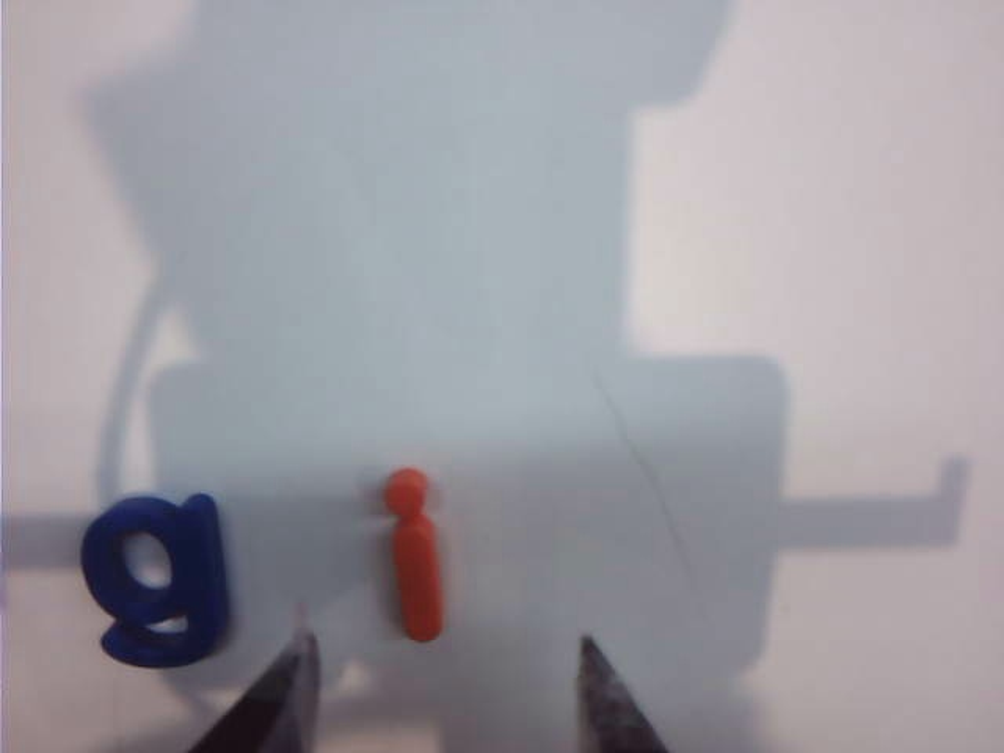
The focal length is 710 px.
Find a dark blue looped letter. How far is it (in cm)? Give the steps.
Pixel: (185, 529)
Edge pixels: (144, 498), (165, 666)
Size in pixels = √((165 − 144)² + (666 − 498)²) = 169 px
Real size ≈ 3.2 cm
Depth = focal length × real size ÷ size in pixels = 710 × 3.2 ÷ 169 = 13.4 cm
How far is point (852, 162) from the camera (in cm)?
12.4
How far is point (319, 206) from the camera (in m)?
0.121
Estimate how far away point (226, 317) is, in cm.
12.4
